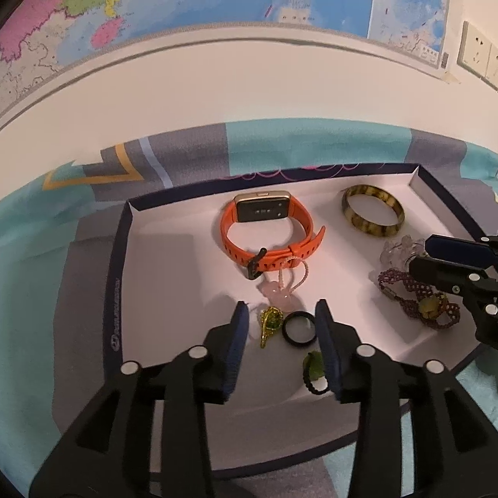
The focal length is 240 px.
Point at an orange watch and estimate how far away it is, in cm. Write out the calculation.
Pixel: (256, 206)
Edges: (237, 195), (297, 265)
Size in pixels = √((297 - 237)² + (265 - 195)²) = 92 px
Actual size ≈ 6.7 cm
Distance from the camera = focal length · actual size / size in pixels = 240 · 6.7 / 92 = 17.5 cm
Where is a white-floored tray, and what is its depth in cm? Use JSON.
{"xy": [182, 287], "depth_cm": 14.3}
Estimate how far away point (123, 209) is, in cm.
14.8
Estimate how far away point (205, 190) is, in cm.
17.5
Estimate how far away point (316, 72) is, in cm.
20.3
